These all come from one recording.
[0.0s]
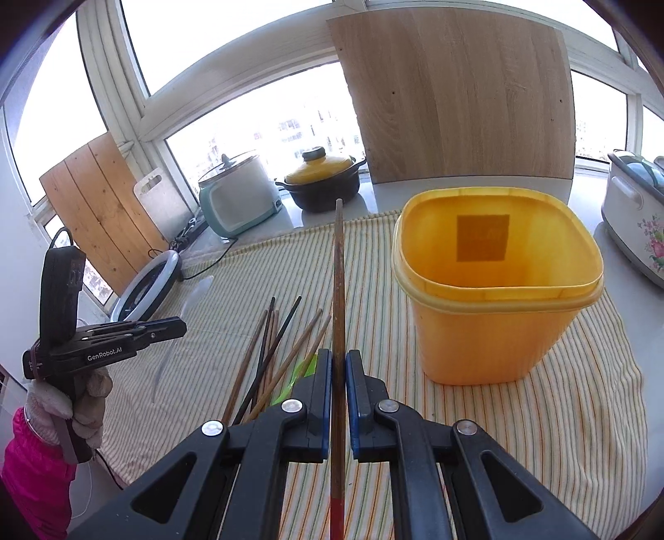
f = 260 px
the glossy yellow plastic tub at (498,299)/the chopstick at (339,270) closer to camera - The glossy yellow plastic tub
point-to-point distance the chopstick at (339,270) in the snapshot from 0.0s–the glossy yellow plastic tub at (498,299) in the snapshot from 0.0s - 9.5 cm
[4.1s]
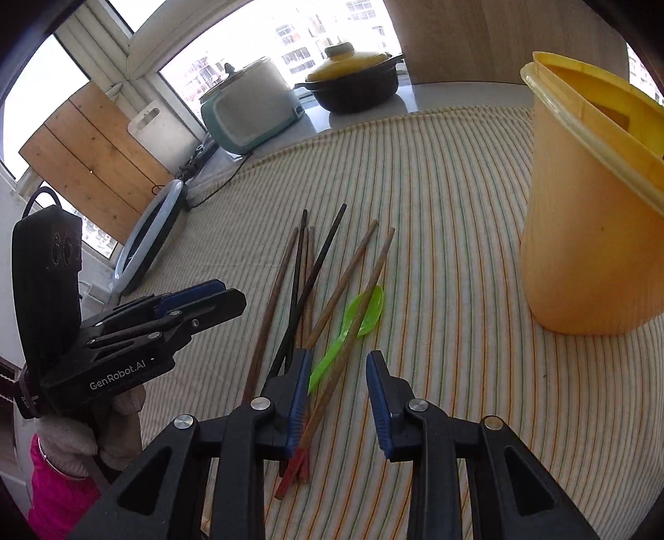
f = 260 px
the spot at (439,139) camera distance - 24.3 cm
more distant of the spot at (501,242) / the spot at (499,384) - The spot at (501,242)
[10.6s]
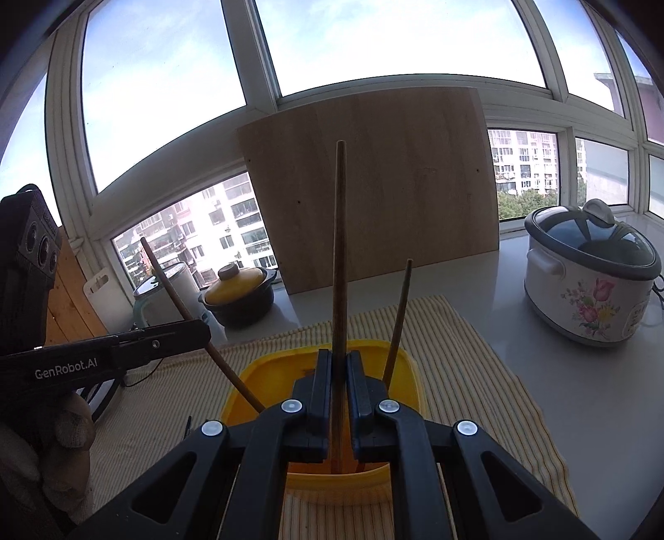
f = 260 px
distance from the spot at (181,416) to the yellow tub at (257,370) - 26.0 cm
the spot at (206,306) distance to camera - 49.7 cm
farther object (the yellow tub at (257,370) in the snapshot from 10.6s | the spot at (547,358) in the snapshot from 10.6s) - The spot at (547,358) in the snapshot from 10.6s
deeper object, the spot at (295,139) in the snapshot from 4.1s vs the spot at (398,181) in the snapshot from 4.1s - The spot at (295,139) in the snapshot from 4.1s
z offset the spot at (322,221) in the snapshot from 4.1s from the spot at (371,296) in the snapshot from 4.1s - 5.9 cm
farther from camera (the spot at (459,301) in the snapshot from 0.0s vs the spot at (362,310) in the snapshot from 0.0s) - The spot at (362,310) in the snapshot from 0.0s
